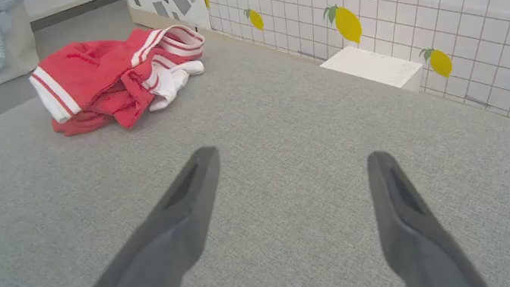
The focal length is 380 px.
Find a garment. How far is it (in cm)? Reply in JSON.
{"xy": [98, 81], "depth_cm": 39.2}
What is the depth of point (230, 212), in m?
0.292
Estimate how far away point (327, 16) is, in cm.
102.9
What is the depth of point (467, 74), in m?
0.867
